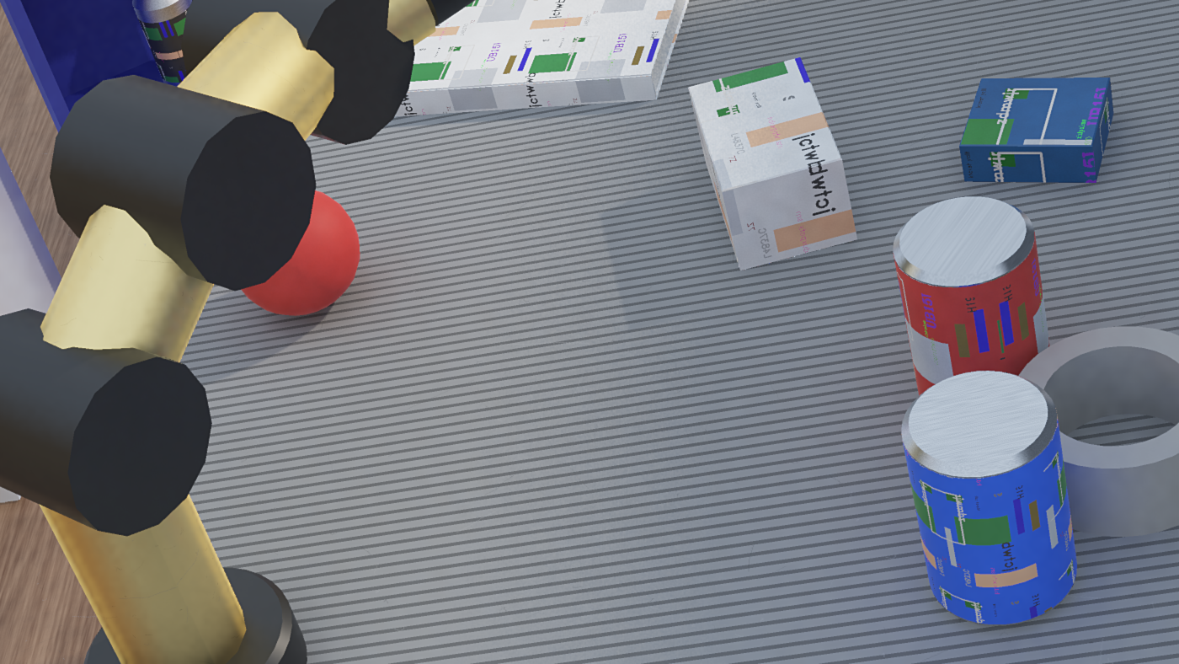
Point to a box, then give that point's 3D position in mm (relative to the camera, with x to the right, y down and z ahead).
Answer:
(1037, 130), at (272, -122, 1408)

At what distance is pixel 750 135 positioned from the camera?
1413 mm

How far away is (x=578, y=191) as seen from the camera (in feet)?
4.979

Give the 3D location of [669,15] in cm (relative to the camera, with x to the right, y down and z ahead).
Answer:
(5.6, -22.1, 162.0)

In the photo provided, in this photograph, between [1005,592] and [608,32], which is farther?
[608,32]

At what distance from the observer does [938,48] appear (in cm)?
155.1

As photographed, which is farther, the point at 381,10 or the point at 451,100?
the point at 451,100

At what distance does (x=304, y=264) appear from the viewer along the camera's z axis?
1432 mm

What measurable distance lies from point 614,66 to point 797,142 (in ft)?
0.749

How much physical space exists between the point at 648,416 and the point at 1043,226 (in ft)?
0.876

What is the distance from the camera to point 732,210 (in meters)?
1.386

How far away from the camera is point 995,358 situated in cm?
122.1

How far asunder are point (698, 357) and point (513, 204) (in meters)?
0.222

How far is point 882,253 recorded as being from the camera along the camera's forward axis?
1397 mm

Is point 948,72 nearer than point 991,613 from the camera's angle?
No

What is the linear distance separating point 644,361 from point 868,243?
0.520ft

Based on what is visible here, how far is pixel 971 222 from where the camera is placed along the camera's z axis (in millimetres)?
1222

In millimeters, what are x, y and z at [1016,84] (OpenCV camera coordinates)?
(266, -154, 1450)
